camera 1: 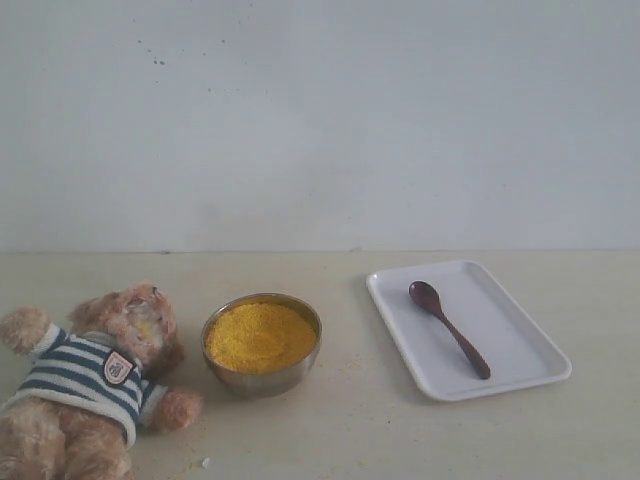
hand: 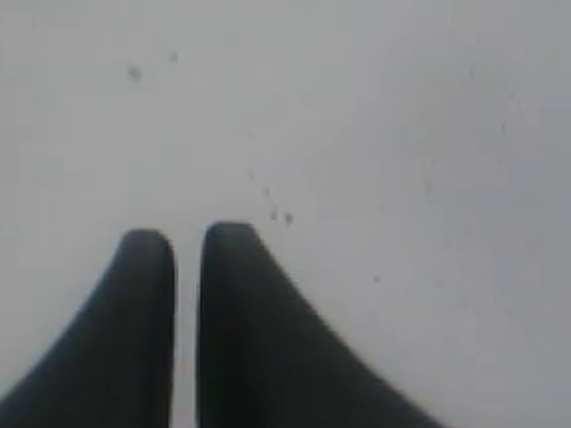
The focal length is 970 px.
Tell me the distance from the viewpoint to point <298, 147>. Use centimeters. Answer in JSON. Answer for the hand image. {"result_cm": 62.0}
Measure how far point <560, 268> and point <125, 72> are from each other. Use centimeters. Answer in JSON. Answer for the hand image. {"result_cm": 30.8}
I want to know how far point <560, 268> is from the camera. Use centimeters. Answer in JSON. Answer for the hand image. {"result_cm": 66.6}
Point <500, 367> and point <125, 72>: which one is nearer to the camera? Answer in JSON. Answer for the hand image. {"result": "point <125, 72>"}
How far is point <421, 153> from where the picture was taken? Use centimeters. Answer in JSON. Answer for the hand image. {"result_cm": 63.1}
